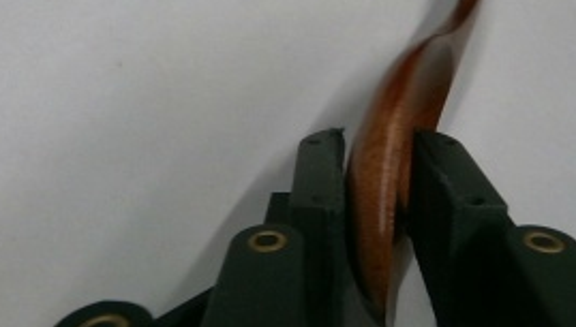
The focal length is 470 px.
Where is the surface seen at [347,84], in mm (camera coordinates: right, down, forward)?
(17, -23, 131)

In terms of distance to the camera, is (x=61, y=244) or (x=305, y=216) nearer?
(x=305, y=216)

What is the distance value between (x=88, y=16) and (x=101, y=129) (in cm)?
3.7

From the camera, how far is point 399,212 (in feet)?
0.30

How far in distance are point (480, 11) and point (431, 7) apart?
0.02 meters

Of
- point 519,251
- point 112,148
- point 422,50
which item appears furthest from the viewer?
point 112,148

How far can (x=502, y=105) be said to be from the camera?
13.1 cm

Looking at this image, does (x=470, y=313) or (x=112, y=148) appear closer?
(x=470, y=313)

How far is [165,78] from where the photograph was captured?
12.9 cm

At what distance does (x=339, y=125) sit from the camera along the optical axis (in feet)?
0.41

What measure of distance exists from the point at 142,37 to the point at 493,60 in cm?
10.4

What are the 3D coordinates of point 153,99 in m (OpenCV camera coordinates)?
(-0.035, -0.017, 0.126)

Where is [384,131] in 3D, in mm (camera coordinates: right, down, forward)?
(18, -6, 86)

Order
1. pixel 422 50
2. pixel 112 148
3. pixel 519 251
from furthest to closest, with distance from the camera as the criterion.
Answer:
pixel 112 148, pixel 422 50, pixel 519 251

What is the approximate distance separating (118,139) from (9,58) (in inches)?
1.52

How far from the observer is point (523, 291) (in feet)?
0.20

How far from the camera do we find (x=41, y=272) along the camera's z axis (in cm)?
10.8

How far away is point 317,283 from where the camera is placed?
76 mm

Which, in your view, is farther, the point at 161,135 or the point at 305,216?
the point at 161,135

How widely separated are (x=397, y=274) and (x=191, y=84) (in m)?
0.07

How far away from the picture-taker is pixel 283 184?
11.8cm

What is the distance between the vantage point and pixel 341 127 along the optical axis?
12.5 cm
